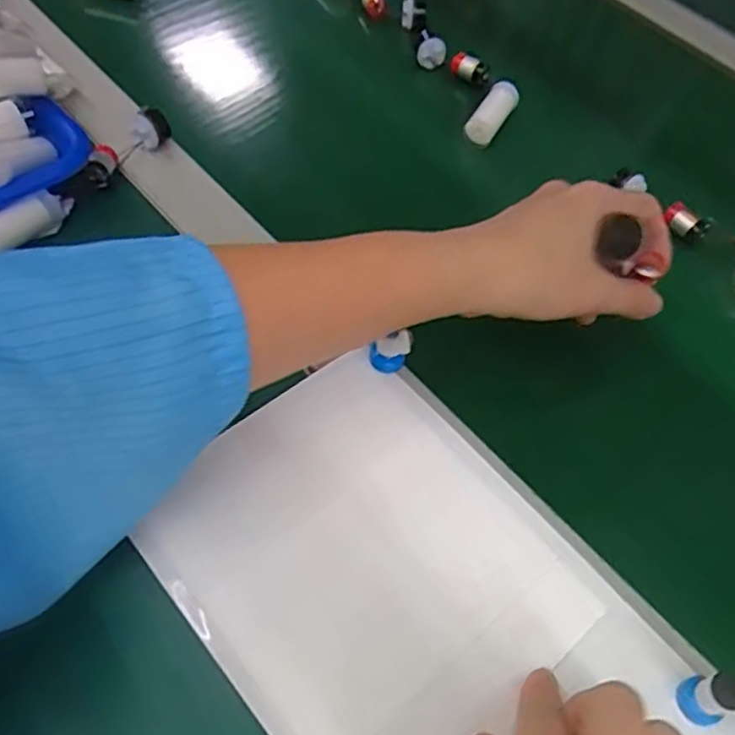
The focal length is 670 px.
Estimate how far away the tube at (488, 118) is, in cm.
47.4
